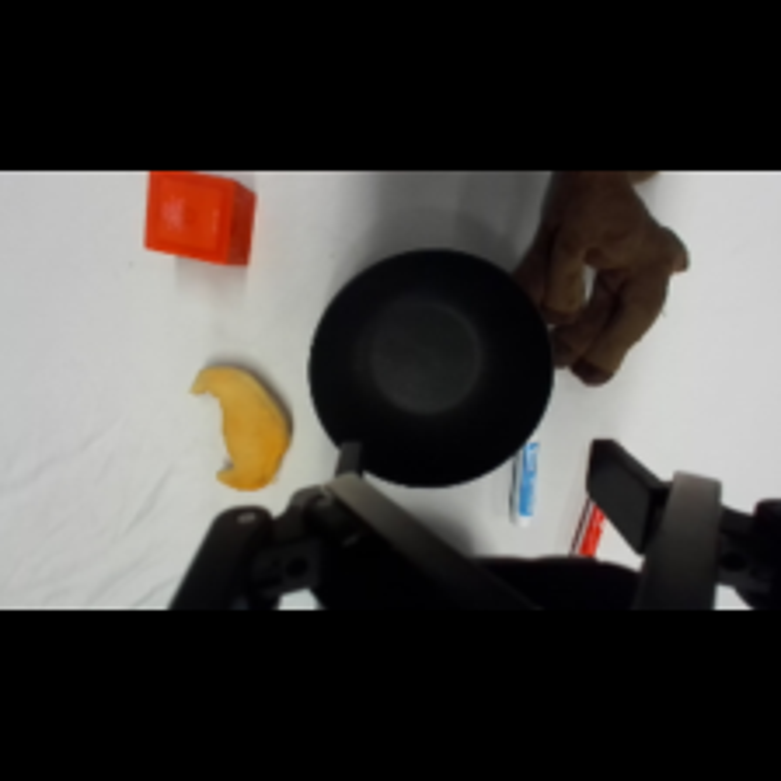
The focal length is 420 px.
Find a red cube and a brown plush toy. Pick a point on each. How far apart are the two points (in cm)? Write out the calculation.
Red cube: pixel (200, 217), depth: about 28.3 cm
Brown plush toy: pixel (601, 280), depth: about 33.2 cm
Gap in the image plane: about 29.5 cm
Depth gap = 33.2 - 28.3 = 4.9 cm
Total distance = sqrt(gap in the image plane^2 + depth gap^2) = sqrt(29.5^2 + 4.9^2) = 29.9 cm
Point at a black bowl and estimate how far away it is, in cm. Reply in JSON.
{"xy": [434, 367], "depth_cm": 35.7}
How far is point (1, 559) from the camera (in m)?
0.393
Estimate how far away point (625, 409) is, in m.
0.375
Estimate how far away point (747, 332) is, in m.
0.362
